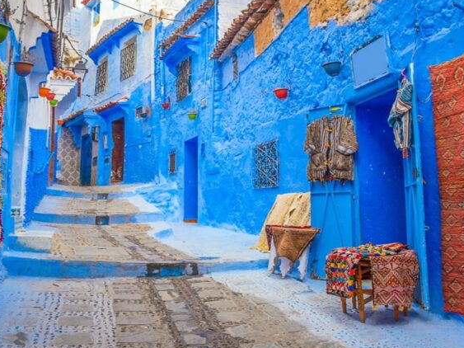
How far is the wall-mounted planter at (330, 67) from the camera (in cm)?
609.4
